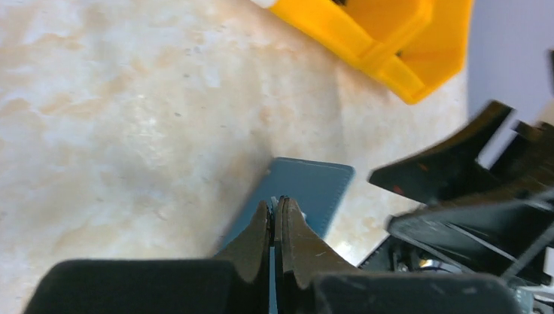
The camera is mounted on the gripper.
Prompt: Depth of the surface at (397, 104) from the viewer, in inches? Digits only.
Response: 16.5

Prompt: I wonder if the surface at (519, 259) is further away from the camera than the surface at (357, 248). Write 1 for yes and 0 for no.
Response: 0

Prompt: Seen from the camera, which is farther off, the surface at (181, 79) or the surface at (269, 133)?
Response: surface at (269, 133)

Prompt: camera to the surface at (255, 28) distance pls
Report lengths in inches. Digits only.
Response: 9.8

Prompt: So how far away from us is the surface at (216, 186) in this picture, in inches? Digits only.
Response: 9.3

